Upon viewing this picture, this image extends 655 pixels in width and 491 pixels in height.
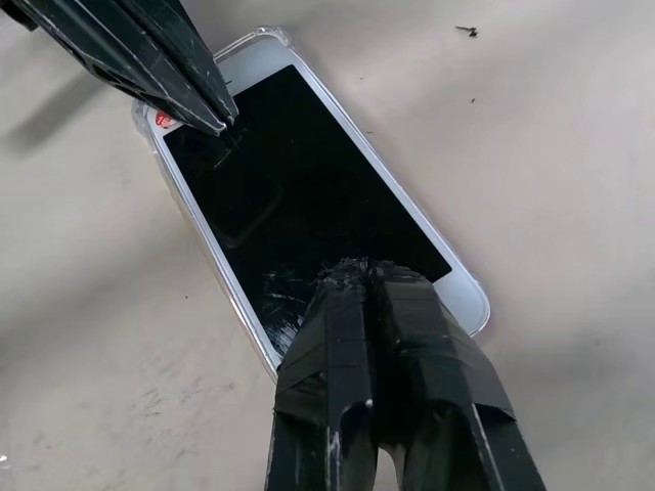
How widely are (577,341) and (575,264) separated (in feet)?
0.068

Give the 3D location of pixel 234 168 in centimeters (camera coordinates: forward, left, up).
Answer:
(12.8, 2.8, 2.4)

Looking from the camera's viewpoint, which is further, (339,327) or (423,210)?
(423,210)

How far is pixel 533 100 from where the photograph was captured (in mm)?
127

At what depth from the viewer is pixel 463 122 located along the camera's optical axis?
0.419ft

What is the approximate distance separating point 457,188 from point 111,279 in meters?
0.113

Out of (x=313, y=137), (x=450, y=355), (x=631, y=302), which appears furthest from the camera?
(x=313, y=137)

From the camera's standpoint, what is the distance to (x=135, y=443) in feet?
0.375

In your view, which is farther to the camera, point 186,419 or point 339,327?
point 186,419

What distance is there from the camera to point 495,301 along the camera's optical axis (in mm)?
108

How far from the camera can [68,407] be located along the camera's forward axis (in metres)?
0.119

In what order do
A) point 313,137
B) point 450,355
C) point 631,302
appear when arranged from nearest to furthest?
point 450,355
point 631,302
point 313,137

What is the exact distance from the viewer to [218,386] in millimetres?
116

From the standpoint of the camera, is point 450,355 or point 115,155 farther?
point 115,155

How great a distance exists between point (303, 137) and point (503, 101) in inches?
2.56

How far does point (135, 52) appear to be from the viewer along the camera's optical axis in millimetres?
104

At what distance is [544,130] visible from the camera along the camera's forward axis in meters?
0.123

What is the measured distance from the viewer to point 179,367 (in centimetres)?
11.9

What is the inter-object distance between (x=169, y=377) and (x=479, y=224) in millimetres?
101

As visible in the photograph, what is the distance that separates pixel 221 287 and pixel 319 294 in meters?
0.051

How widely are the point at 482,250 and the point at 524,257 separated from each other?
0.037 ft

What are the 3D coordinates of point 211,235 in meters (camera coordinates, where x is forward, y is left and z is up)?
(0.123, 0.034, 0.003)

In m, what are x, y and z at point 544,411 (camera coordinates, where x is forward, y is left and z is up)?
(0.098, -0.055, -0.041)
